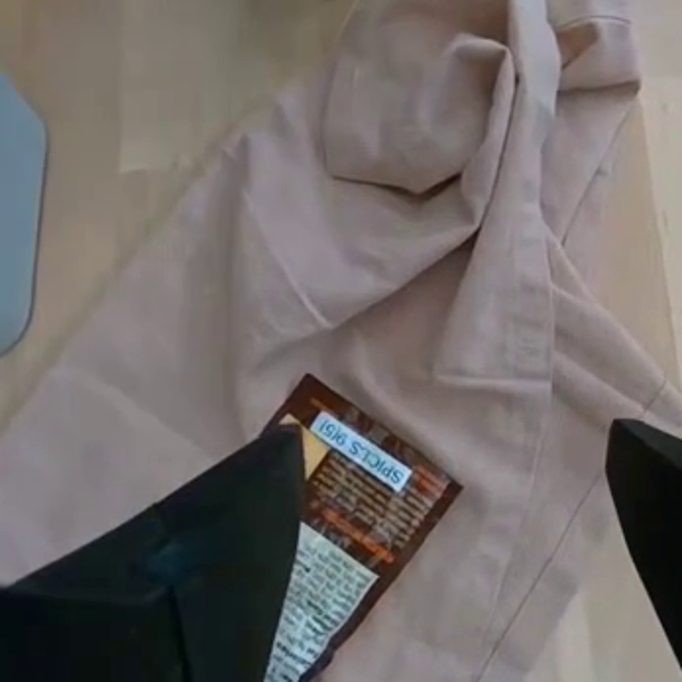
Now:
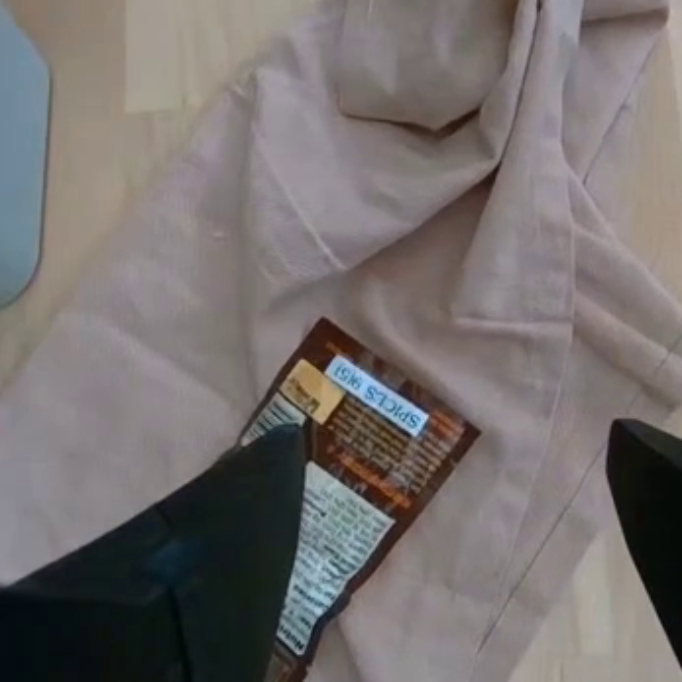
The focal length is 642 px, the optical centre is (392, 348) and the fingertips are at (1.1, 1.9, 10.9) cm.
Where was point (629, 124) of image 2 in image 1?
[605, 189]
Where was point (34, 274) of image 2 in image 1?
[24, 329]
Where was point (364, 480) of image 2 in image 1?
[348, 535]
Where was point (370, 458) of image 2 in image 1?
[354, 513]
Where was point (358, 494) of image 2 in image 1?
[342, 549]
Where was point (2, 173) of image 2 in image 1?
out of view
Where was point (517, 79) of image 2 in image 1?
[497, 147]
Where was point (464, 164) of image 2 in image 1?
[446, 227]
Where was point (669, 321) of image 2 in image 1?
[644, 379]
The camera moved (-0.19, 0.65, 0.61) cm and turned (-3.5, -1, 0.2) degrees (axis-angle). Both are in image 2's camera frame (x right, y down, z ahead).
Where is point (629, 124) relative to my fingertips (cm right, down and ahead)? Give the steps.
In image 1: (605, 189)
Lens distortion: small
Without the rotation = (605, 189) rotated by (3.5, 1, -0.2) degrees = (621, 145)
Parallax in y = 145 - 124 = 21 px
Pixels from centre = 145 - 348 = -203 px
Depth = (focal length * move down - pixels from centre * move ahead) / parallax = (642 * 0.65 - (-203) * 0.61) / 21 = (417.3 - (-123.83)) / 21 = 541.13 / 21 = 25.8 cm
Right of the camera = (x - centre x) * depth / focal length = (629 - 392) * 25.8 / 642 = 9.5 cm
Down from the camera = (y - centre y) * depth / focal length = (124 - 348) * 25.8 / 642 = -9.0 cm
Offset = (right, down, depth) - fingertips = (9.5, -9.0, 25.8) - (1.1, 1.9, 10.9) = (8.4, -10.9, 14.9) cm
Between the fingers? no
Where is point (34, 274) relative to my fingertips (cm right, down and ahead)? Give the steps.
In image 1: (24, 329)
Lens distortion: small
Without the rotation = (24, 329) rotated by (3.5, 1, -0.2) degrees = (37, 291)
Parallax in y = 291 - 274 = 17 px
Pixels from centre = 291 - 348 = -57 px
Depth = (focal length * move down - pixels from centre * move ahead) / parallax = (642 * 0.65 - (-57) * 0.61) / 17 = (417.3 - (-34.77)) / 17 = 452.07 / 17 = 26.6 cm
Right of the camera ~ -15.0 cm
Down from the camera ~ -3.1 cm
Offset = (right, down, depth) - fingertips = (-15.0, -3.1, 26.6) - (1.1, 1.9, 10.9) = (-16.1, -5.0, 15.7) cm
Between the fingers? no
